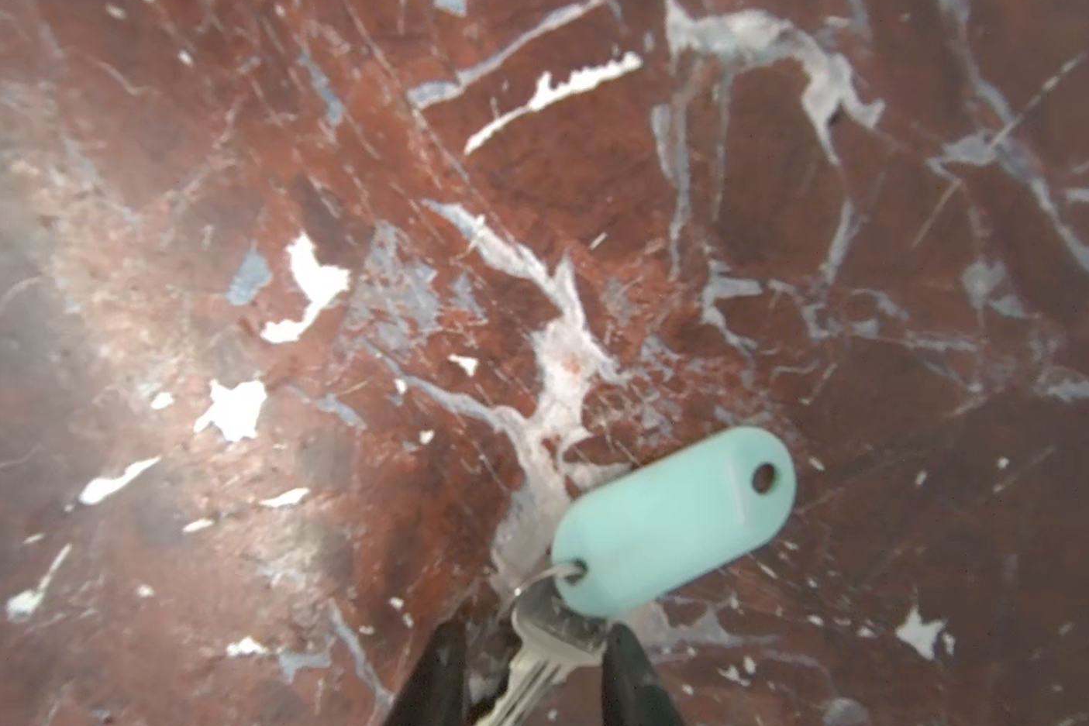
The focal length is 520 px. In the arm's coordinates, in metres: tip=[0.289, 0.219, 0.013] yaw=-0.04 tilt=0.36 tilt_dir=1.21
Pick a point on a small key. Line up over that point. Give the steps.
Small key: at (563, 637)
Spot straight below the gripper: (517, 630)
Gap right in the picture ≈ 0.009 m
Gap up in the picture ≈ -0.002 m
Picture right, in the arm's axes = (cos(yaw), sin(yaw)) = (cos(-0.04), sin(-0.04)) = (0.999, -0.040)
Picture up, in the arm's axes = (-sin(yaw), cos(yaw)) = (0.040, 0.999)
Move = gap right × picture right + gap up × picture up = 0.009 × (0.999, -0.040) + (-0.002) × (0.040, 0.999) = (0.009, -0.002) m
Target = tip + move = (0.289, 0.219) + (0.009, -0.002) = (0.298, 0.217) m
Length of the move = √(0.009² + (-0.002)²) = 0.009 m
Already lined up (within 0.02 m)? 0.009 < 0.02, so yes
